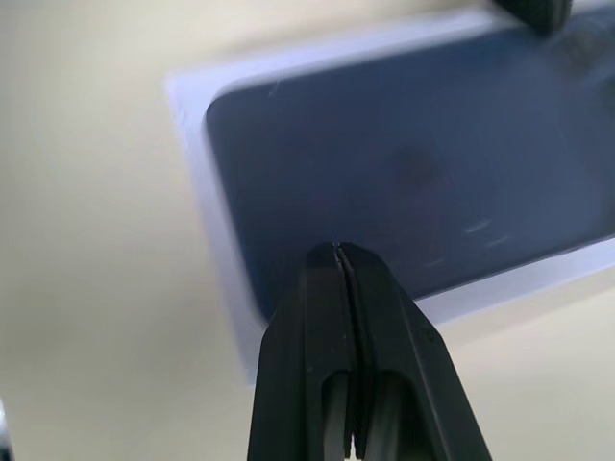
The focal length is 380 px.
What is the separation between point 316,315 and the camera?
0.217ft

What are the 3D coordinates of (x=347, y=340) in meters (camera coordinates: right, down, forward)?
(0.007, 0.018, 0.063)

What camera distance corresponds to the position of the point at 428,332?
2.57 inches

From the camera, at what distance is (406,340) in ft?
0.20

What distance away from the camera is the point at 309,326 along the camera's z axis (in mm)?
64

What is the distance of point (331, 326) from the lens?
0.212 ft

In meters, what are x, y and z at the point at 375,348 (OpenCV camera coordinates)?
(0.012, 0.019, 0.061)

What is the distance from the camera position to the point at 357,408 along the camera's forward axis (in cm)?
6.3

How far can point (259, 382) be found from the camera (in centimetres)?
5.9

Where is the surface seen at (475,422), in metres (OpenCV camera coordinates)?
(0.025, 0.028, 0.055)

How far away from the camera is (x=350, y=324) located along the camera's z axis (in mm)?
66

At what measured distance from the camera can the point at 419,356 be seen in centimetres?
6.1

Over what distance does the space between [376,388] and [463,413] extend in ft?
0.04
